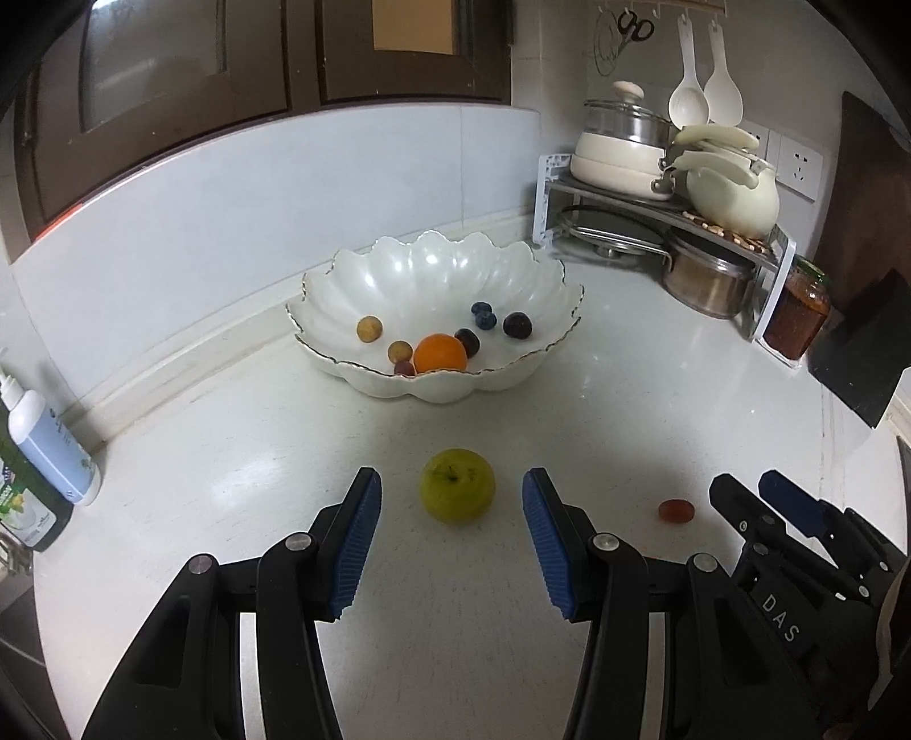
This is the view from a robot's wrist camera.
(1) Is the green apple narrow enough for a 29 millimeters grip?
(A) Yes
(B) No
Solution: B
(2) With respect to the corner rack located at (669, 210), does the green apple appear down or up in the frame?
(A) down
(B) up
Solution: A
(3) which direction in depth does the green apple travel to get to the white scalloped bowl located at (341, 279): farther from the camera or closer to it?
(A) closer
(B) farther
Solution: B
